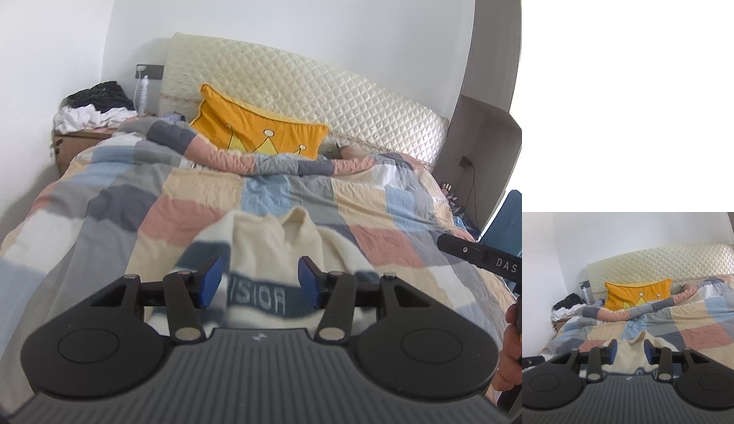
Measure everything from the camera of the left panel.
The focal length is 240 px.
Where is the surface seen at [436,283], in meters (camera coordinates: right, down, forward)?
(0.526, 0.239, 0.567)

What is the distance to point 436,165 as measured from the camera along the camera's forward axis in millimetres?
1459

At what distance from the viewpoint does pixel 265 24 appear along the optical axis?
1.072m

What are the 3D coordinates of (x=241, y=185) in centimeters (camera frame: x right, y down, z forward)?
(-6.8, -6.3, 82.0)

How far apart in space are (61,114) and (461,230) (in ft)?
6.488

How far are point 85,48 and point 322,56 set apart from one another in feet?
4.407

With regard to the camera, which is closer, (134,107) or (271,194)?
(271,194)

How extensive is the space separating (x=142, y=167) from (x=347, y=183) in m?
0.729

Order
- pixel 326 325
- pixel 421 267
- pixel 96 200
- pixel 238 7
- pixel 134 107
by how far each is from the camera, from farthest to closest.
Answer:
pixel 134 107 > pixel 238 7 > pixel 421 267 > pixel 96 200 > pixel 326 325

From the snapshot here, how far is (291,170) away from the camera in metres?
0.887

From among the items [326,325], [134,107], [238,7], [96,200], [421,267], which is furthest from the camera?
[134,107]

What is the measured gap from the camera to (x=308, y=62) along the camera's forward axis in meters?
1.108

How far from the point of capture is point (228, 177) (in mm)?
819

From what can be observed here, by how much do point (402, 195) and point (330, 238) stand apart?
0.547m

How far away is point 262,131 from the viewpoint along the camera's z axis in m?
1.104

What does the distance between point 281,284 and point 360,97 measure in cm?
117.3

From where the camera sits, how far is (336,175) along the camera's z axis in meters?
0.953

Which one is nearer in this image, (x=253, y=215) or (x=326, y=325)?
(x=326, y=325)

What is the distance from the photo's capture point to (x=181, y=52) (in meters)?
1.052

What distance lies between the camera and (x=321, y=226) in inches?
28.10

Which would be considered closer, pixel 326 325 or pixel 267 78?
pixel 326 325

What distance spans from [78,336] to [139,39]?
1562 millimetres

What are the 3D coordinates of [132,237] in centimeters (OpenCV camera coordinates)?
(-27.2, 7.1, 46.2)
